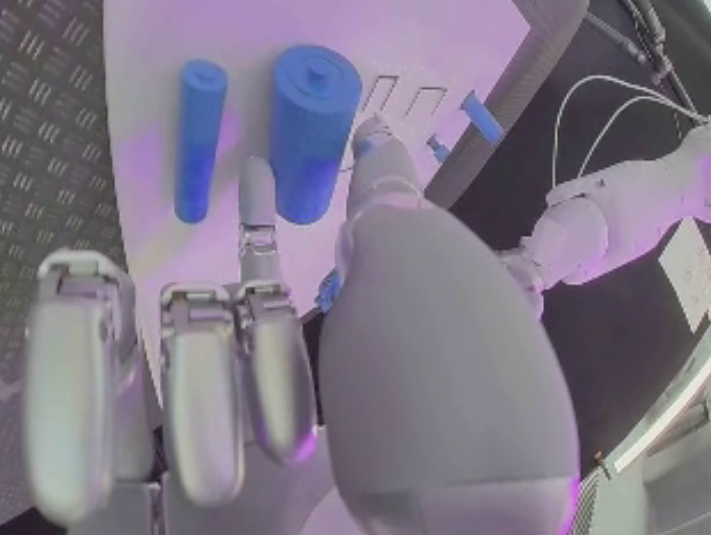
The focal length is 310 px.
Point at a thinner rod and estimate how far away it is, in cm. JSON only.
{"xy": [198, 138], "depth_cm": 9.1}
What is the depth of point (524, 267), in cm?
36.5
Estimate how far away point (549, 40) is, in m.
0.371
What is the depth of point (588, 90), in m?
0.528
